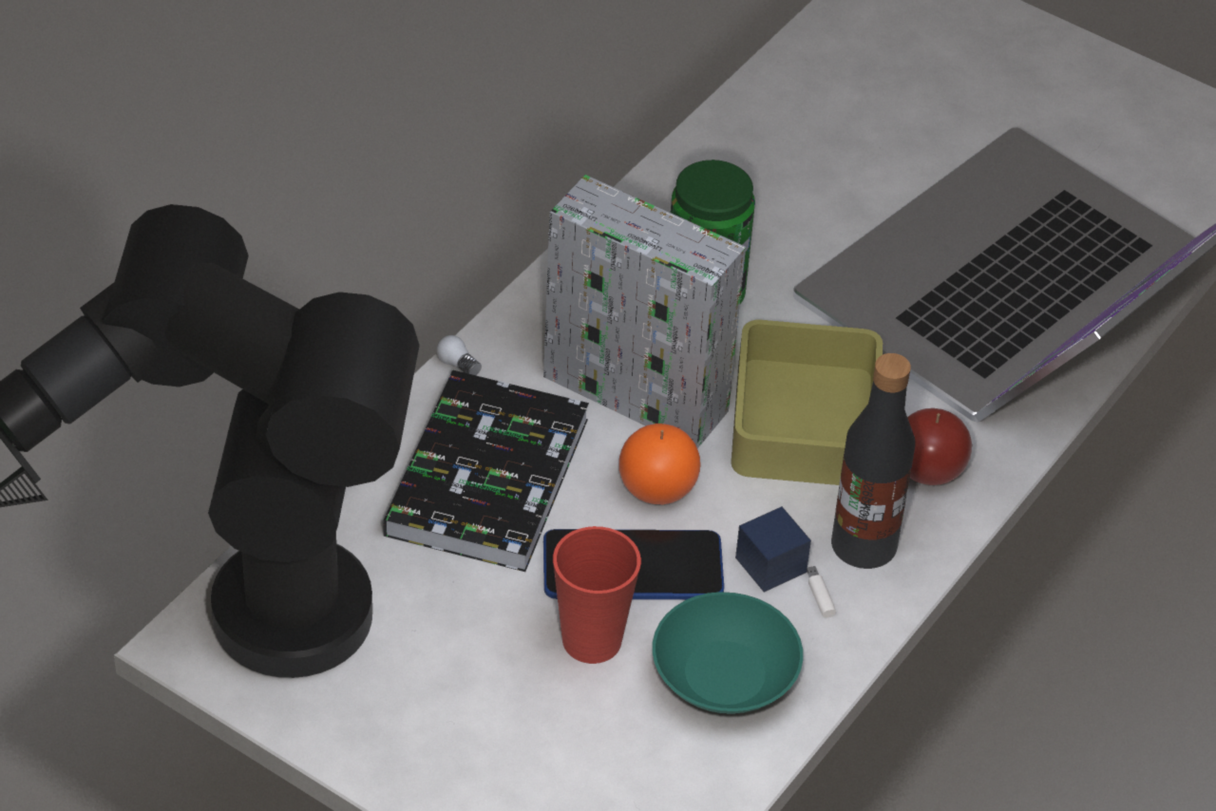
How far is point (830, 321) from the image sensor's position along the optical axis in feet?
9.423

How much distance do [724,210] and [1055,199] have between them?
0.407 meters

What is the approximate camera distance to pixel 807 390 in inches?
110.67

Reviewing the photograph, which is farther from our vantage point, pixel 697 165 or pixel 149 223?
pixel 697 165

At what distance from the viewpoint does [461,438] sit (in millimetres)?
2724

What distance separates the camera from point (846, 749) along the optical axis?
3448mm

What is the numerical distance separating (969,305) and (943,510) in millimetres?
257

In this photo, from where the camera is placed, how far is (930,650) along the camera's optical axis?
355.2 centimetres

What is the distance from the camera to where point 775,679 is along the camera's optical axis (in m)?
2.565

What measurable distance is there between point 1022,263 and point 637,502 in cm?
49.4

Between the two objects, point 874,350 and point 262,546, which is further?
point 874,350

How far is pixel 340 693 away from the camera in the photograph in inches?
100.32

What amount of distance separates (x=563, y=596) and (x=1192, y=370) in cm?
159.8

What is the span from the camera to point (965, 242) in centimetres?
294.6

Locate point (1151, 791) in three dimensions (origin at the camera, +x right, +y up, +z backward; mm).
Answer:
(624, -443, -3425)

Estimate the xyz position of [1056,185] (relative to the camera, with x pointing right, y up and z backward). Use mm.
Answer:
(452, 222, -3008)

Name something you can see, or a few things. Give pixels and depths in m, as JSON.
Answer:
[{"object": "book", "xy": [486, 470], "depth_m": 2.698}, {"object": "bin", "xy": [799, 398], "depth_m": 2.804}]

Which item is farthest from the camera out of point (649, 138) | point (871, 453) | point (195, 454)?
point (649, 138)
